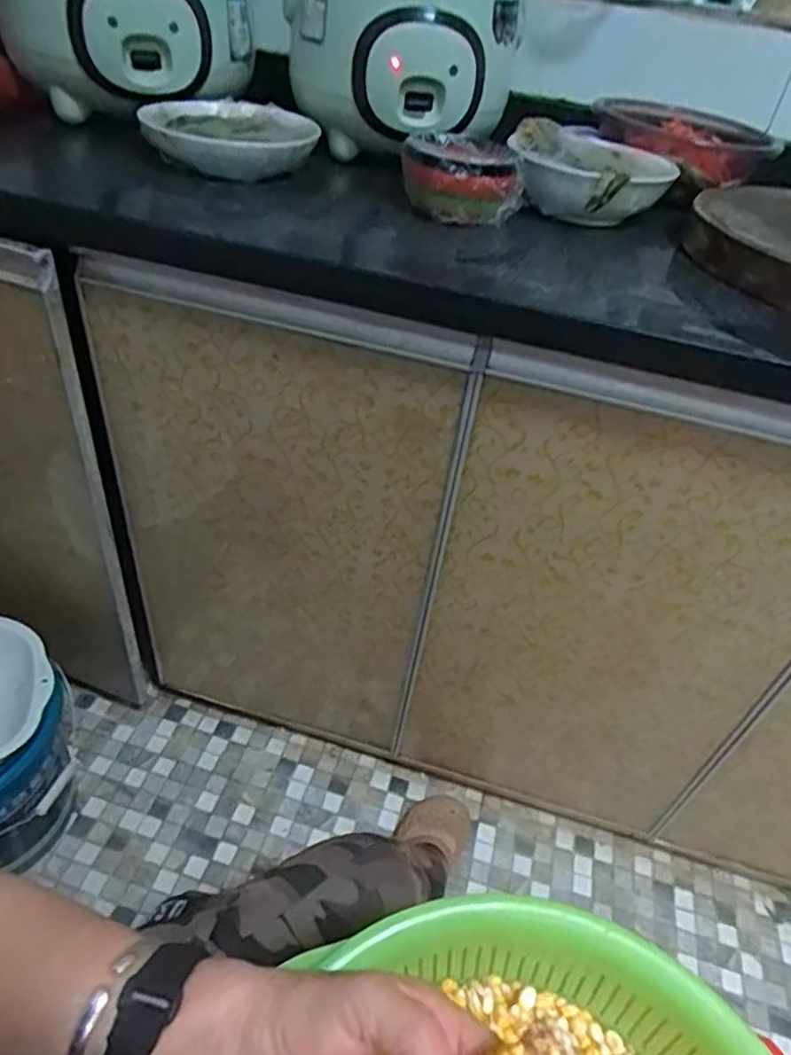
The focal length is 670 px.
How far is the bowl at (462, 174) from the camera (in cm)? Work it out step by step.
Edges: (403, 181), (523, 181)
Real size ~ 12.1 cm
Size in the image = 523 - 403 = 120 px
Distance = focal length * real size / size in the image = 670 * 12.1 / 120 = 67.6 cm
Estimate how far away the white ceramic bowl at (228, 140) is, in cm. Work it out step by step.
Edges: (136, 118), (320, 138)
Real size ~ 20.3 cm
Size in the image = sqrt((320 - 136)**2 + (138 - 118)**2) = 185 px
Distance = focal length * real size / size in the image = 670 * 20.3 / 185 = 73.5 cm
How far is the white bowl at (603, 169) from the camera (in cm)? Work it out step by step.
Edges: (507, 142), (667, 191)
Real size ~ 17.8 cm
Size in the image = sqrt((667 - 507)**2 + (191 - 142)**2) = 167 px
Distance = focal length * real size / size in the image = 670 * 17.8 / 167 = 71.4 cm
